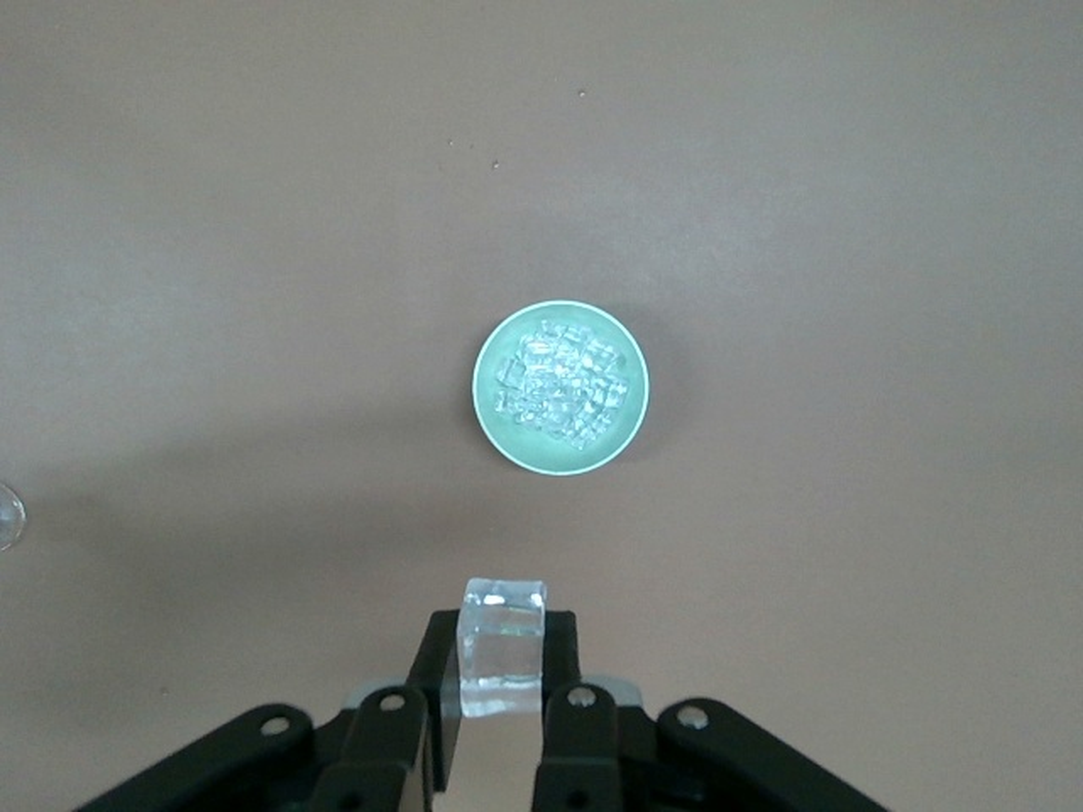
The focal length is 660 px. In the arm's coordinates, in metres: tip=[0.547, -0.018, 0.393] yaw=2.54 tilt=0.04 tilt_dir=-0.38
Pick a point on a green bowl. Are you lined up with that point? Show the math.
Green bowl: at (528, 447)
Spot straight below the gripper: (502, 646)
Offset right in the image ≈ -0.016 m (as if seen from straight overhead; perspective puts the point's pixel right of the landing spot)
Offset up in the image ≈ -0.018 m (as if seen from straight overhead; perspective puts the point's pixel above the landing spot)
Image right, in the arm's axes = (cos(yaw), sin(yaw)) = (cos(2.54), sin(2.54)) = (-0.824, 0.566)
Image up, in the arm's axes = (-sin(yaw), cos(yaw)) = (-0.566, -0.824)
Move = offset right × image right + offset up × image up = -0.016 × (-0.824, 0.566) + (-0.018) × (-0.566, -0.824) = (0.023, 0.006) m
Goal = tip + move = (0.547, -0.018) + (0.023, 0.006) = (0.570, -0.012) m
Length of the move = √(0.023² + 0.006²) = 0.024 m
Lined up (within 0.02 m)? 0.024 ≥ 0.02, so no
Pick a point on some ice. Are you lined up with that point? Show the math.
Ice: at (501, 616)
Spot straight below the gripper: (502, 646)
Offset right in the image ≈ 0.001 m
Offset up in the image ≈ 0.016 m
Image right, in the arm's axes = (cos(yaw), sin(yaw)) = (cos(2.54), sin(2.54)) = (-0.824, 0.566)
Image up, in the arm's axes = (-sin(yaw), cos(yaw)) = (-0.566, -0.824)
Move = offset right × image right + offset up × image up = 0.001 × (-0.824, 0.566) + 0.016 × (-0.566, -0.824) = (-0.010, -0.013) m
Goal = tip + move = (0.547, -0.018) + (-0.010, -0.013) = (0.537, -0.031) m
Length of the move = √((-0.010)² + (-0.013)²) = 0.016 m
Lined up (within 0.02 m)? 0.016 < 0.02, so yes
